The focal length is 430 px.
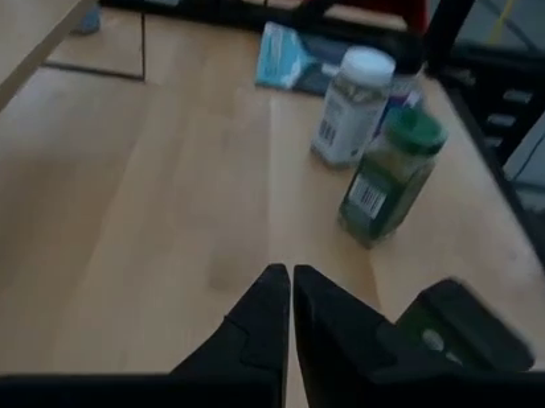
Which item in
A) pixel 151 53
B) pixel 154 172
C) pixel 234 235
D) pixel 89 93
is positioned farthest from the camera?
pixel 151 53

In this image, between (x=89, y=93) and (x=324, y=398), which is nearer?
(x=324, y=398)

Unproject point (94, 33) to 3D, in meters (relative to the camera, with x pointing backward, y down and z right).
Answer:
(-0.553, -0.224, -0.234)

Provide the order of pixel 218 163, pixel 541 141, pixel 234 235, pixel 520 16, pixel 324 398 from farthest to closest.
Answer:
pixel 520 16, pixel 541 141, pixel 218 163, pixel 234 235, pixel 324 398

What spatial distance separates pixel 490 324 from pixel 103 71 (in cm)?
45.6

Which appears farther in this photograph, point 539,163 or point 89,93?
point 539,163

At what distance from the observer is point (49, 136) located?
38.8 cm

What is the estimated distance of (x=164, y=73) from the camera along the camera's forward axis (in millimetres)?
510

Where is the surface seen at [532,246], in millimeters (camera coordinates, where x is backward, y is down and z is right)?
(-403, 39, 240)

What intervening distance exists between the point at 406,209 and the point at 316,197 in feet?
0.273

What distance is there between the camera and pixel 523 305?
0.349m

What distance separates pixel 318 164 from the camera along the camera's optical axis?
0.435 meters

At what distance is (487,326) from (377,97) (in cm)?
22.5

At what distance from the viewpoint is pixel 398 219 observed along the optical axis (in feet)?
1.169

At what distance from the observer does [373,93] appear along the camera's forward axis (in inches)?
14.93

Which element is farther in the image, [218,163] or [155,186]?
[218,163]

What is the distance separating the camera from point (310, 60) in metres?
0.589

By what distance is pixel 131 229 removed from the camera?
1.078ft

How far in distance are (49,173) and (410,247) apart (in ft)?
1.033

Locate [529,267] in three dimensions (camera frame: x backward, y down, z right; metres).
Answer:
(-0.383, 0.056, 0.225)

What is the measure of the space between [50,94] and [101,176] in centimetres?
14.4

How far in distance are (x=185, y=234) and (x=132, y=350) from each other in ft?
0.337

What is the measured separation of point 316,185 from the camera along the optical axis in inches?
16.14
